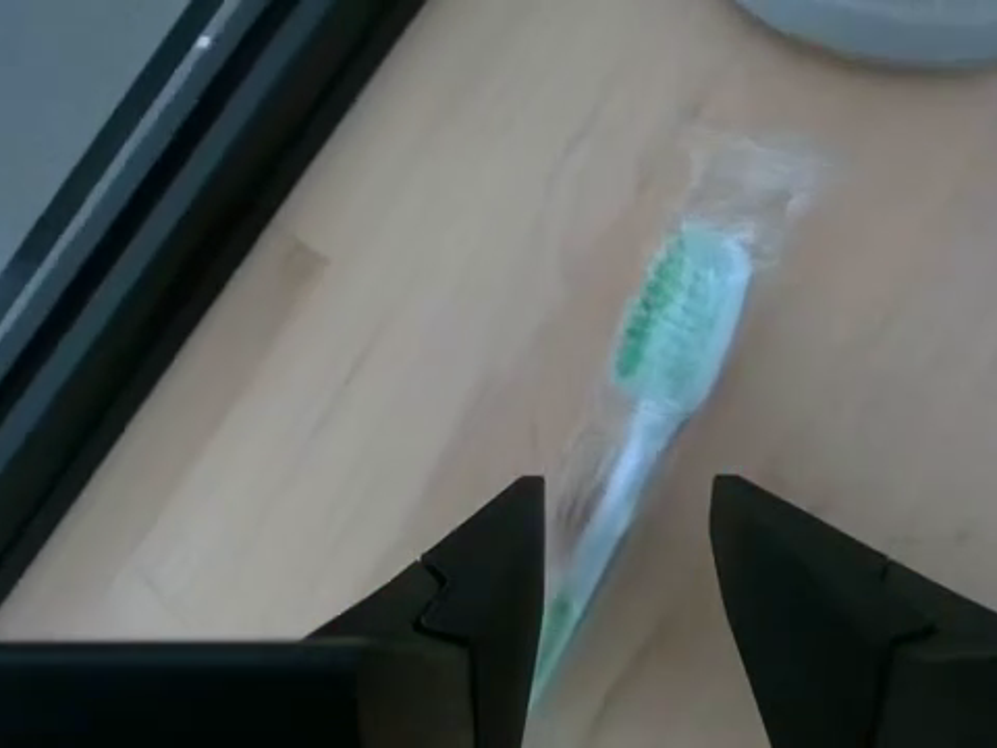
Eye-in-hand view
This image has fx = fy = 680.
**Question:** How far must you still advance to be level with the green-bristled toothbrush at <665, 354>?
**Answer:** 17mm

